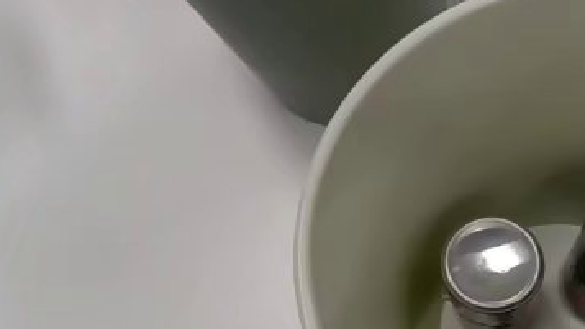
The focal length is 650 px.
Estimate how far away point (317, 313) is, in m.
0.224
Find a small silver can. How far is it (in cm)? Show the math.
Position in the image: (497, 274)
Opposite edges: (492, 218), (492, 326)
Apparent size = 326 - 218 = 108 px
Actual size ≈ 6.2 cm
Depth = focal length · actual size / apparent size = 650 · 6.2 / 108 = 37.3 cm
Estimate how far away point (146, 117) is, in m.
0.567
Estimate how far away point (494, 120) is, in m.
0.321
